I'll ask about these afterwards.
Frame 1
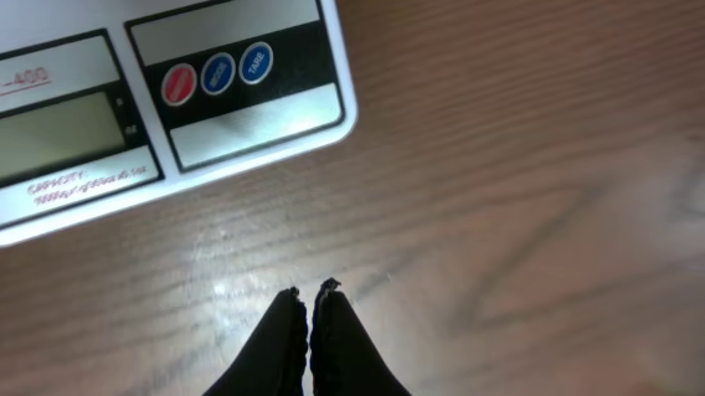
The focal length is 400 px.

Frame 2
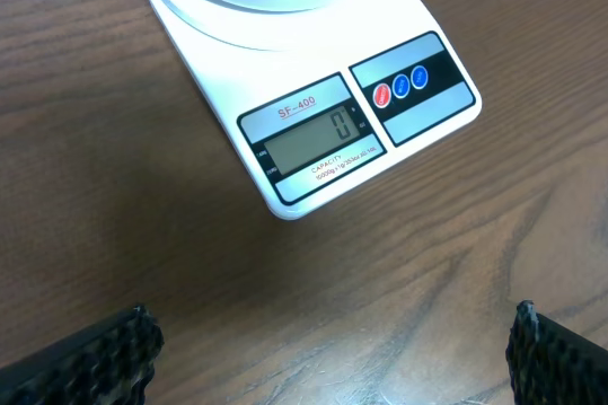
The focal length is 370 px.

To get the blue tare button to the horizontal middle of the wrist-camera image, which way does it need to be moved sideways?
left
